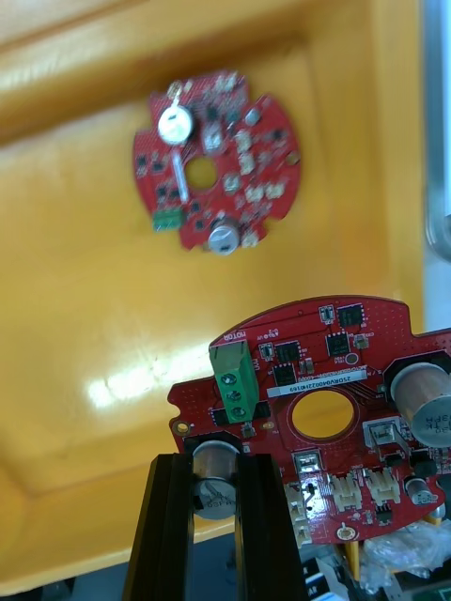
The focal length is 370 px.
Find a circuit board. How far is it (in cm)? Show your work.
Position in the image: (257, 161)
Edges: (136, 182), (297, 144)
Size in pixels = √((297 − 136)² + (182 − 144)²) = 165 px
Real size ≈ 9.0 cm
Depth = focal length × real size / size in pixels = 370 × 9.0 / 165 = 20.2 cm
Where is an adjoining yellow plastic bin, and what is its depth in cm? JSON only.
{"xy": [94, 326], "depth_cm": 25.0}
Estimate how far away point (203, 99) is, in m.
0.185
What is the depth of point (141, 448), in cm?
30.6
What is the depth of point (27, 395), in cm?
27.2
